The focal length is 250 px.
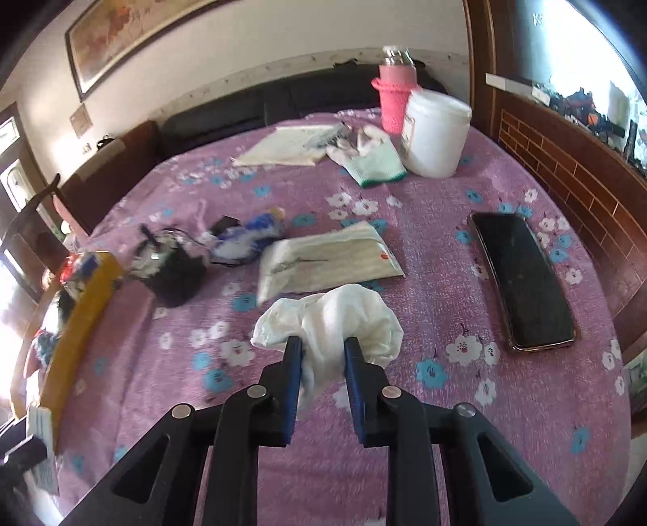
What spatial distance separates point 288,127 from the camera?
1.656 ft

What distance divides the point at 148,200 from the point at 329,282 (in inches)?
20.07

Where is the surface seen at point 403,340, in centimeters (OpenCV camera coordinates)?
(5.9, 4.3, 16.5)

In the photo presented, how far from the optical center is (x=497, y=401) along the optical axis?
0.393 ft

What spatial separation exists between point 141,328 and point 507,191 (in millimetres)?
458

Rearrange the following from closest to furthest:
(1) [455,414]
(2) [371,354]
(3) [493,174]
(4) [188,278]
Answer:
(1) [455,414], (2) [371,354], (4) [188,278], (3) [493,174]

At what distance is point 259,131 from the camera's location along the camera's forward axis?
1.847 feet

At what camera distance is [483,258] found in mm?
195

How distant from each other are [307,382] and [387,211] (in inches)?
7.99

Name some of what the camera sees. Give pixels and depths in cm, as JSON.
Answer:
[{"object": "crumpled white cloth", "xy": [336, 316], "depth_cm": 11.9}, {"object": "pink bottle", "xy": [394, 97], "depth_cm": 34.4}, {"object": "white tub", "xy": [437, 134], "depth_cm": 23.6}, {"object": "flat white packet", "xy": [332, 259], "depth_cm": 19.1}, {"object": "black phone", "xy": [522, 279], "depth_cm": 16.6}, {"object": "black cup", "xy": [174, 271], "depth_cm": 20.6}]

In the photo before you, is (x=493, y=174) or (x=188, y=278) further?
(x=493, y=174)

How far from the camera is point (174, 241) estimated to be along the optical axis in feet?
0.683

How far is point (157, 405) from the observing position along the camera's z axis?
0.516 feet

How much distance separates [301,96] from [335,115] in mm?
906

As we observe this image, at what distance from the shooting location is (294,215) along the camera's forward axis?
11.05 inches

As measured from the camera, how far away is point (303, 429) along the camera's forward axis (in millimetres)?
138

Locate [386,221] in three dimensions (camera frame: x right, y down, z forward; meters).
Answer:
(0.068, -0.059, 0.243)

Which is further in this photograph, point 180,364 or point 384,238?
point 384,238
